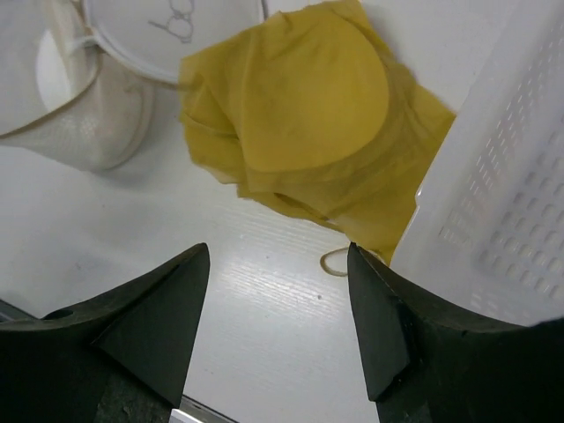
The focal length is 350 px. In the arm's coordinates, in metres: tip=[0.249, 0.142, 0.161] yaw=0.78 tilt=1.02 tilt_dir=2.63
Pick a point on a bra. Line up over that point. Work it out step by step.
Bra: pixel (300, 97)
Spot straight below the gripper: (360, 245)
Offset right in the image ≈ -0.040 m
Offset up in the image ≈ 0.122 m
Image right, in the arm's axes = (cos(yaw), sin(yaw)) = (cos(0.78), sin(0.78)) = (0.711, 0.703)
Image up, in the arm's axes = (-sin(yaw), cos(yaw)) = (-0.703, 0.711)
Move = offset right * image right + offset up * image up = -0.040 * (0.711, 0.703) + 0.122 * (-0.703, 0.711) = (-0.114, 0.059) m
Target = tip + move = (0.249, 0.142) + (-0.114, 0.059) = (0.135, 0.201) m
Length of the move = sqrt((-0.114)^2 + 0.059^2) = 0.128 m
Already lined up (within 0.02 m)? 0.128 >= 0.02, so no
